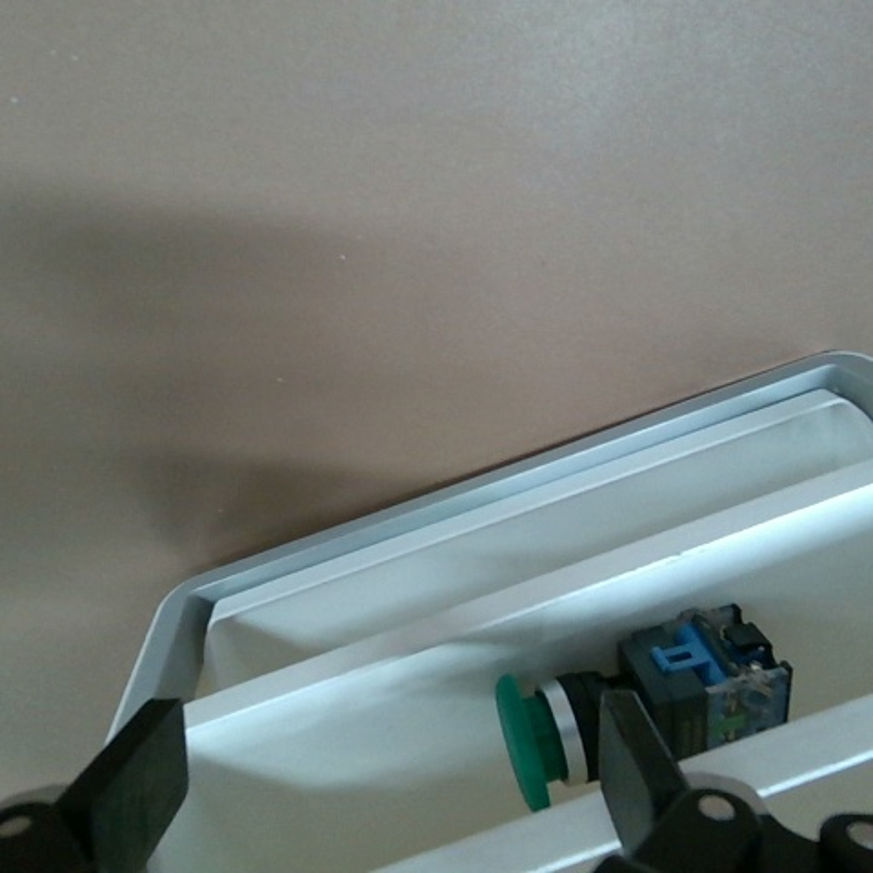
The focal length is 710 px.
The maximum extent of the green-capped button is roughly 3.2 centimeters.
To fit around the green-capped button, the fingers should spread 1.4 centimeters.
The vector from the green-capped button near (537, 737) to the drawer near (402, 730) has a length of 4.1 centimeters.
